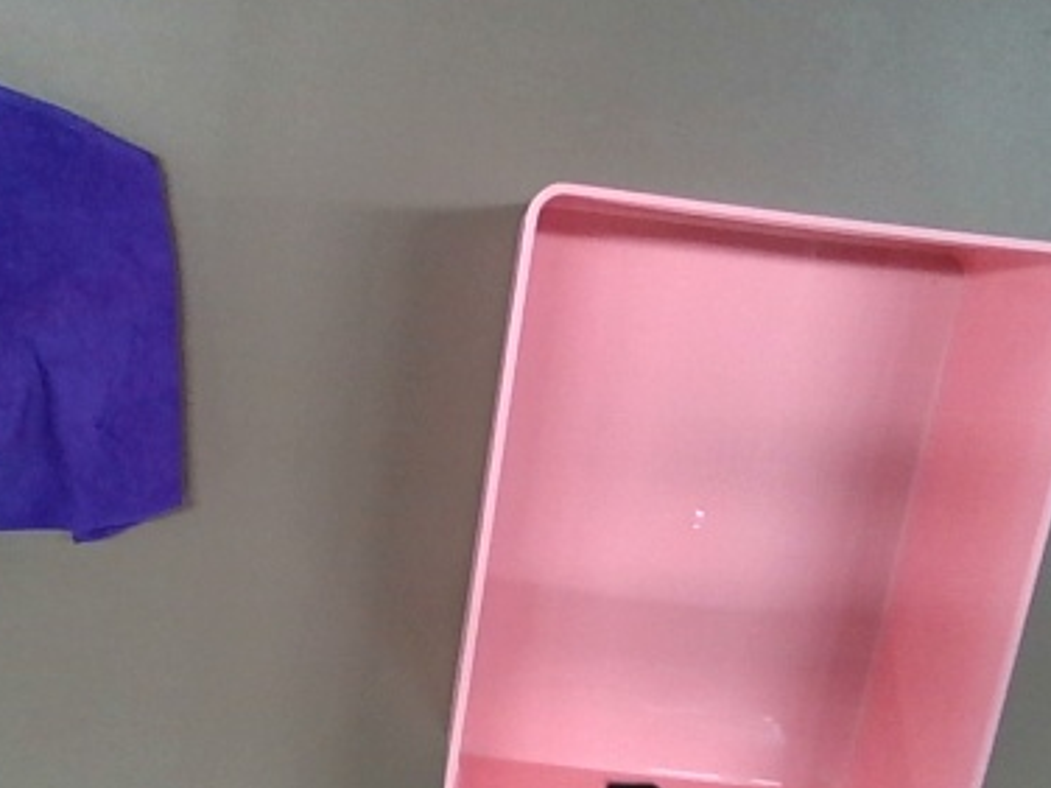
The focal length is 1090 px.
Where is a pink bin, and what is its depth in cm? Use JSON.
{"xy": [781, 448], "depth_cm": 55.6}
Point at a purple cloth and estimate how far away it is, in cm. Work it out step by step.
Location: (15, 244)
Opposite edges: (14, 92), (25, 528)
Size in pixels = √((25 − 14)² + (528 − 92)²) = 436 px
Real size ≈ 21.9 cm
Depth = focal length × real size / size in pixels = 1090 × 21.9 / 436 = 54.8 cm
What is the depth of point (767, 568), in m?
0.570
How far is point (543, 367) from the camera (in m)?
0.551
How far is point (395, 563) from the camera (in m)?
0.577
